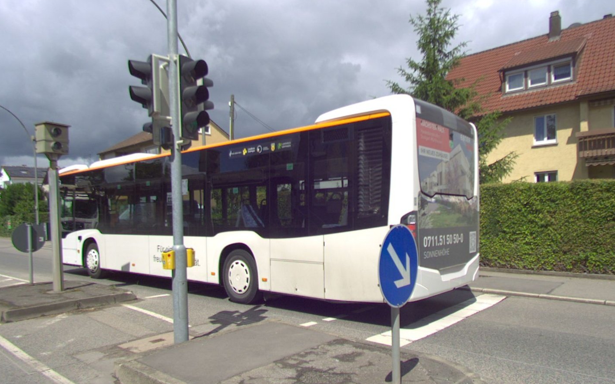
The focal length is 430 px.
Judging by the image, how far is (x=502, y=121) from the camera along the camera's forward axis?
686 cm

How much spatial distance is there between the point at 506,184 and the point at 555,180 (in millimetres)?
3538

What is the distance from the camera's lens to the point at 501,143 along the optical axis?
677 centimetres

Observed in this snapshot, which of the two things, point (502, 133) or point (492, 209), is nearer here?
point (492, 209)

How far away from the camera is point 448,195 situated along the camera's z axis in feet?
16.7

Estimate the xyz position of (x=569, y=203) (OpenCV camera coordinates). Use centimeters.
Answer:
(569, 24, 916)

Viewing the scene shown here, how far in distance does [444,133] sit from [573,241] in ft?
19.7

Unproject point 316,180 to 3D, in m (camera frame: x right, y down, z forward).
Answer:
(0.18, -0.21, 8.56)

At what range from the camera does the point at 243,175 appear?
28.9 feet

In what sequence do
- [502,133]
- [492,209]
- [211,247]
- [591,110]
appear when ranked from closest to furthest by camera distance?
[492,209] < [502,133] < [211,247] < [591,110]

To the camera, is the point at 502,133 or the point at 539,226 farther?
the point at 539,226

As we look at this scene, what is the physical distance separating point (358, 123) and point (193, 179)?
201 inches

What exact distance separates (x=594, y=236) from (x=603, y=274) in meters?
0.77

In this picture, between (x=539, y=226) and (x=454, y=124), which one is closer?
(x=454, y=124)

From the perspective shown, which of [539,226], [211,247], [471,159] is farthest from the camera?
[539,226]

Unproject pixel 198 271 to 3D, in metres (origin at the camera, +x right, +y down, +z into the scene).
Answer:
(-2.05, 1.46, 8.20)

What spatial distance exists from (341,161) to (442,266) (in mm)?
3876

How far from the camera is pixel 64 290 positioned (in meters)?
8.03

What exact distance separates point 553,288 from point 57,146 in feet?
31.4

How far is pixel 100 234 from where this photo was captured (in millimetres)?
10945

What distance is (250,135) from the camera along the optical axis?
7327mm

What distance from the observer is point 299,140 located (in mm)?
6598

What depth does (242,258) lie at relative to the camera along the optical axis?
754 centimetres
